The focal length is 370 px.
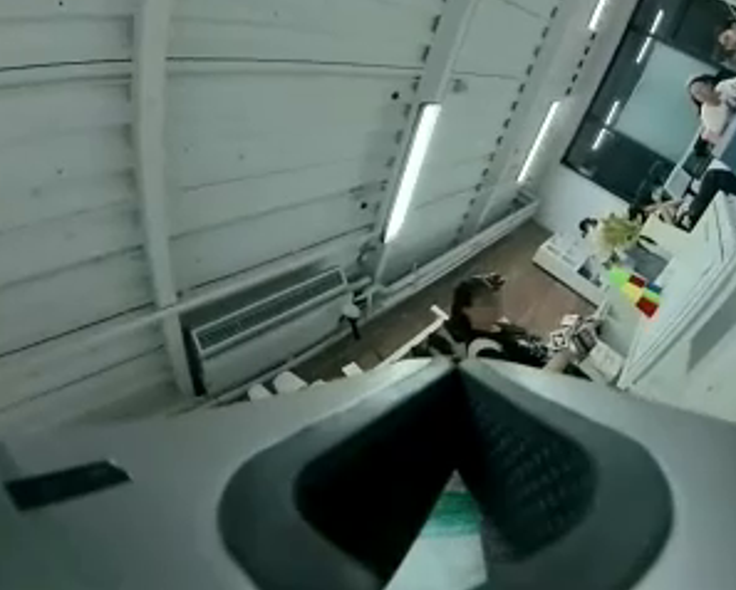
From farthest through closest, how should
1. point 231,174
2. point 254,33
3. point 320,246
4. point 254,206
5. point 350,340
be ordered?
point 350,340
point 320,246
point 254,206
point 231,174
point 254,33

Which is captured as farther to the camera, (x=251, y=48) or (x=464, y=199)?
(x=464, y=199)

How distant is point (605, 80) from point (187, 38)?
5133 millimetres

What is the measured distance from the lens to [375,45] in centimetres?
208.8

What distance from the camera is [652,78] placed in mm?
3543

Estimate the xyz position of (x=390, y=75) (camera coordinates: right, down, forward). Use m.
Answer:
(0.106, -1.533, 2.358)

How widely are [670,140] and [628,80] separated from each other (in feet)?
3.54

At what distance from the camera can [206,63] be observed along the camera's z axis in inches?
62.42

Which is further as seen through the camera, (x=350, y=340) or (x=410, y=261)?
(x=410, y=261)

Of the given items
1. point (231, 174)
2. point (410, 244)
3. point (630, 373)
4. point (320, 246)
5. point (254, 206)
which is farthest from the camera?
point (410, 244)

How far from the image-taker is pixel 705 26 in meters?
2.69

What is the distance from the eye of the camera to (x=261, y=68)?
1.77m

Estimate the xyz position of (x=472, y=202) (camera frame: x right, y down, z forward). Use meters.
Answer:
(1.392, -1.221, 4.836)

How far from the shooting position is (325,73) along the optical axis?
2.04m

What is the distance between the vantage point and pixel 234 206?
2.39 metres

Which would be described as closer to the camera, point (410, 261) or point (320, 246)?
point (320, 246)

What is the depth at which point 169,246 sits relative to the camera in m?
2.28

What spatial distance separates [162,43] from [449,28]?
6.312 feet

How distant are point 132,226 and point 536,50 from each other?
4.16 meters

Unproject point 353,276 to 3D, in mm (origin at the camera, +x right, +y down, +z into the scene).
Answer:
(-155, -185, 3961)

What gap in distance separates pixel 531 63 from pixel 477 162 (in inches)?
54.58

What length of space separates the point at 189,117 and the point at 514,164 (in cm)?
413.7

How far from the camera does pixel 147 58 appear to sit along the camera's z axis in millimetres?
1240
